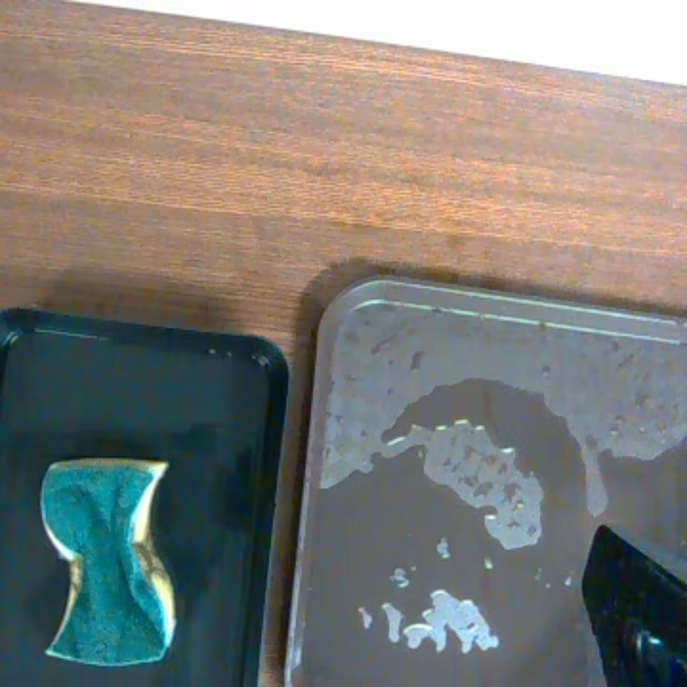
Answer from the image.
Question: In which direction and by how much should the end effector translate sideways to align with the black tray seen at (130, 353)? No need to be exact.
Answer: left by 101 mm

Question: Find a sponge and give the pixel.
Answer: (111, 584)

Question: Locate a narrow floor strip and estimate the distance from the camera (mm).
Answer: No narrow floor strip in view, so I can't say.

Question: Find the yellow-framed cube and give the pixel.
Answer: I can't answer that: there isn't a yellow-framed cube in the photo.

